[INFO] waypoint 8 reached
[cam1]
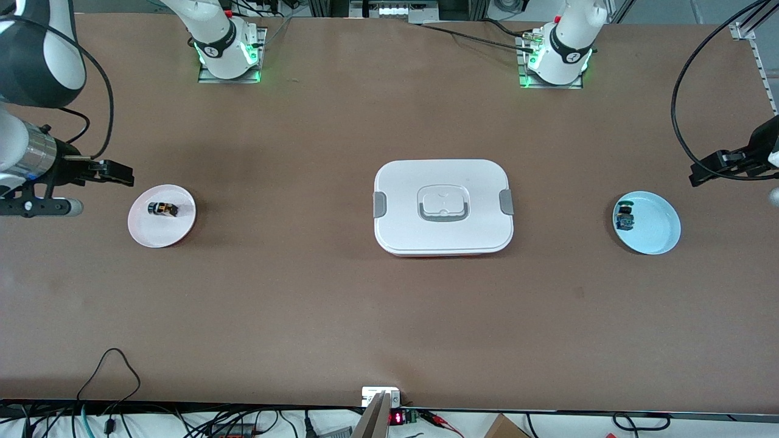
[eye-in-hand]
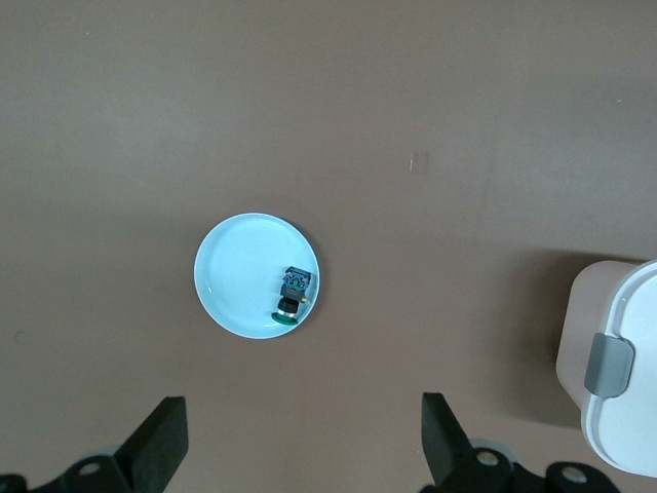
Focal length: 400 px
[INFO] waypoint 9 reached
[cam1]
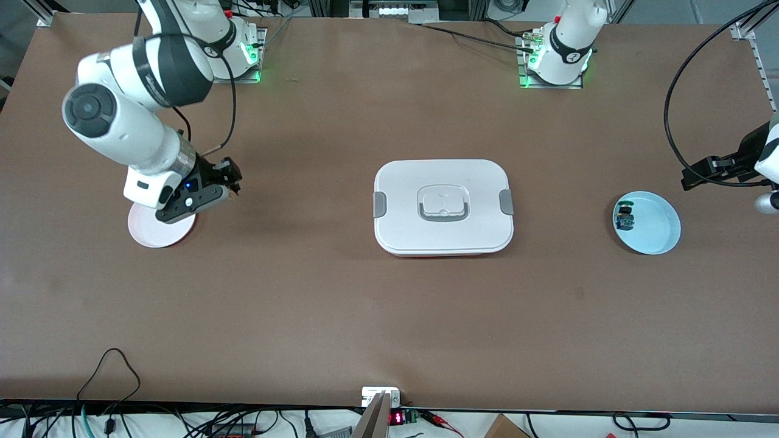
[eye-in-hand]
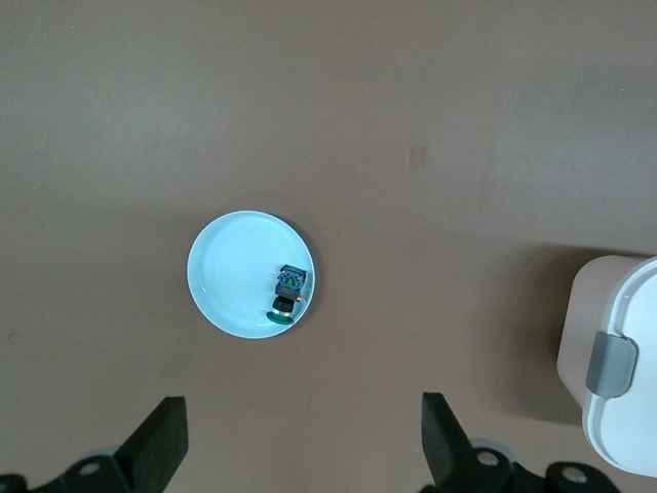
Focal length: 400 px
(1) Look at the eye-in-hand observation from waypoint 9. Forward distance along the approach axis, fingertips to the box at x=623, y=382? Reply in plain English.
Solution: Along the gripper's pointing direction, the box at x=623, y=382 lies ahead of the fingertips by 9.2 in.
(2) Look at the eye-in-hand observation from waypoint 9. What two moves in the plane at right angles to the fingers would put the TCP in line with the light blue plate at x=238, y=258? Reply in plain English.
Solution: Aiming the tool tip at the light blue plate at x=238, y=258 without moving forward requires 4.9 in to the left and 0.6 in up.
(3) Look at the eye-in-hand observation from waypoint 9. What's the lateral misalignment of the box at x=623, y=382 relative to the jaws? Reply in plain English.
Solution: The lateral move that lines the hand up with the box at x=623, y=382 is 12.2 in to the right.
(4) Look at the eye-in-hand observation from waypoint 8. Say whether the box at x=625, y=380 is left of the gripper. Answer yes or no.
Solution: No
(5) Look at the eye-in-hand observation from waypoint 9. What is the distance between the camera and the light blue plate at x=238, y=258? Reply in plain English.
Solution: The light blue plate at x=238, y=258 sits 22.7 in from the camera.
